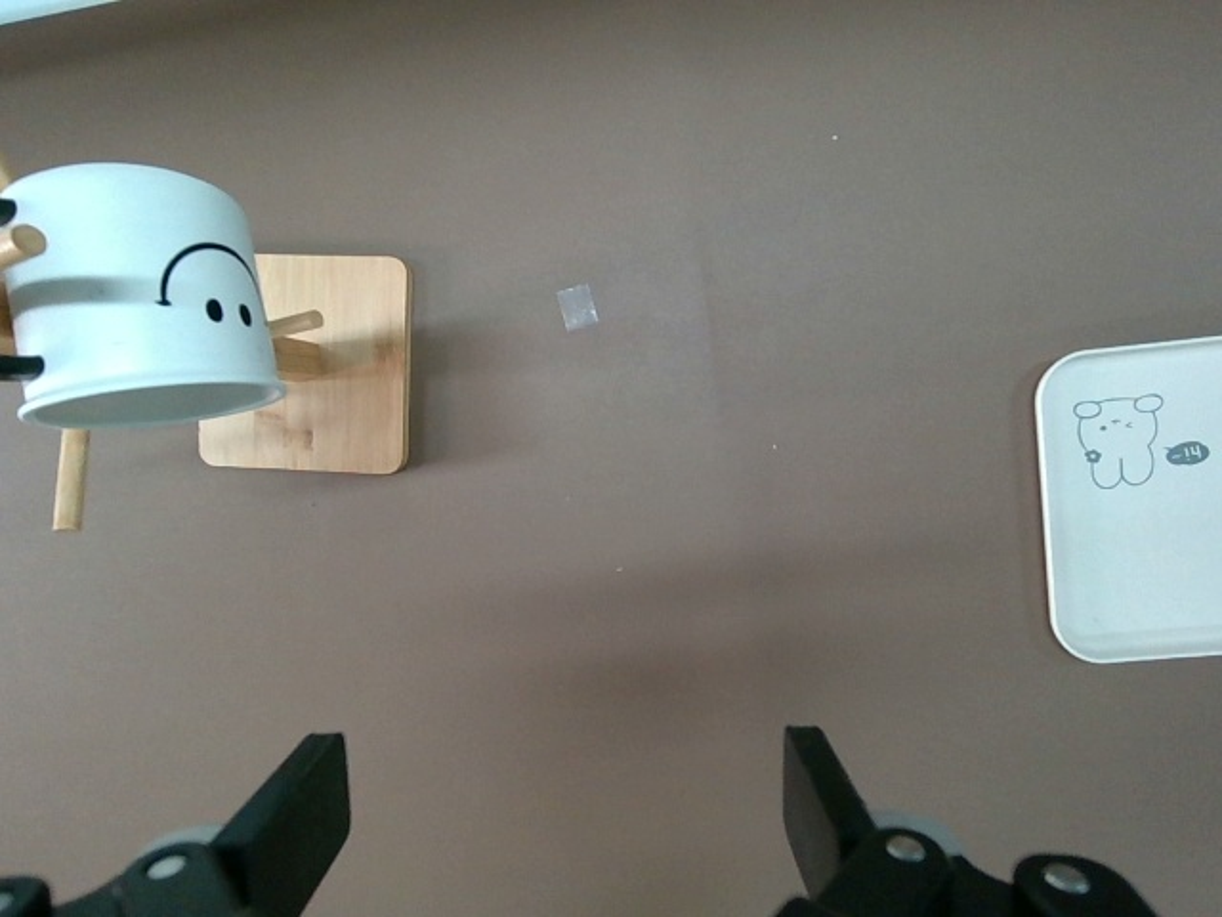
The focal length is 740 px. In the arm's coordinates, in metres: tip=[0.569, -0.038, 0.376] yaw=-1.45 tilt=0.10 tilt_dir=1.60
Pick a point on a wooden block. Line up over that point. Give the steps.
Wooden block: at (340, 421)
Spot straight below the gripper: (654, 509)
Offset right in the picture ≈ -0.233 m
Offset up in the picture ≈ 0.069 m
Picture right, in the arm's axes = (cos(yaw), sin(yaw)) = (cos(-1.45), sin(-1.45)) = (0.121, -0.993)
Picture up, in the arm's axes = (-sin(yaw), cos(yaw)) = (0.993, 0.121)
Move = offset right * picture right + offset up * picture up = -0.233 * (0.121, -0.993) + 0.069 * (0.993, 0.121) = (0.040, 0.240) m
Target = tip + move = (0.569, -0.038) + (0.040, 0.240) = (0.609, 0.202) m
Distance to move = sqrt(0.040^2 + 0.240^2) = 0.243 m
Lined up already (within 0.02 m)? 0.243 >= 0.02, so no
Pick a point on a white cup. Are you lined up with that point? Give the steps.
White cup: at (138, 306)
Spot straight below the gripper: (654, 509)
Offset right in the picture ≈ -0.175 m
Offset up in the picture ≈ 0.115 m
Picture right, in the arm's axes = (cos(yaw), sin(yaw)) = (cos(-1.45), sin(-1.45)) = (0.121, -0.993)
Picture up, in the arm's axes = (-sin(yaw), cos(yaw)) = (0.993, 0.121)
Move = offset right * picture right + offset up * picture up = -0.175 * (0.121, -0.993) + 0.115 * (0.993, 0.121) = (0.093, 0.188) m
Target = tip + move = (0.569, -0.038) + (0.093, 0.188) = (0.662, 0.150) m
Distance to move = sqrt(0.093^2 + 0.188^2) = 0.210 m
Lined up (within 0.02 m)? 0.210 >= 0.02, so no
